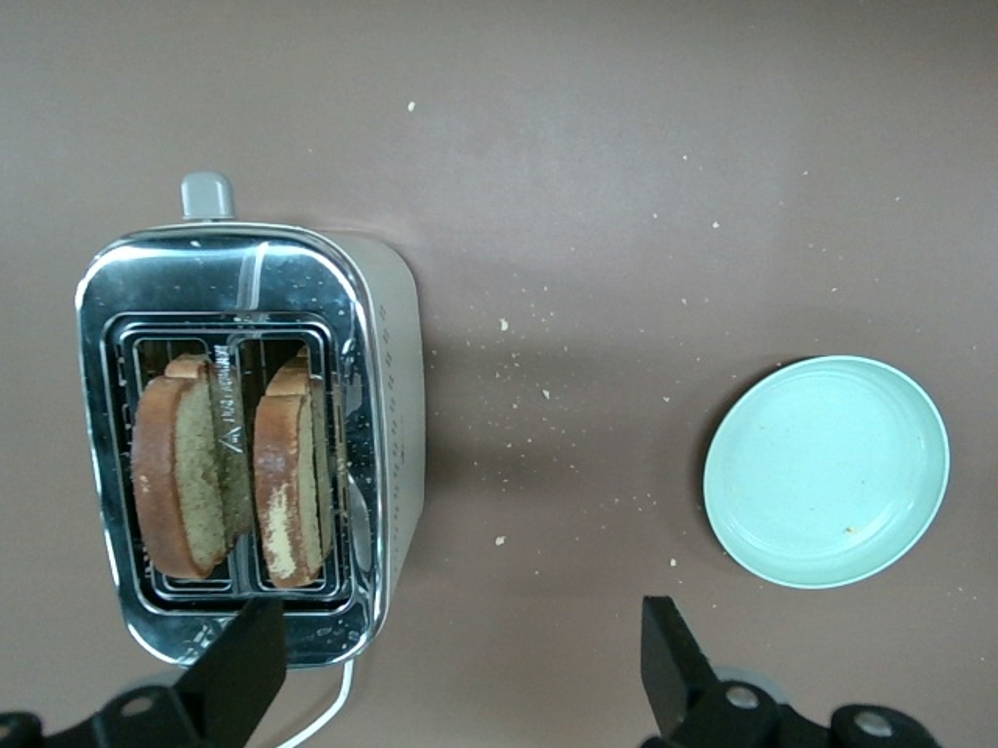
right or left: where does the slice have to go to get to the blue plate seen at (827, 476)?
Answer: right
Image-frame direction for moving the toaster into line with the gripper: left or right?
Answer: right
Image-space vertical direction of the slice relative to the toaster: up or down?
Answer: down
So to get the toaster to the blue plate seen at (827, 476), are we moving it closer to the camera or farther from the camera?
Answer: farther
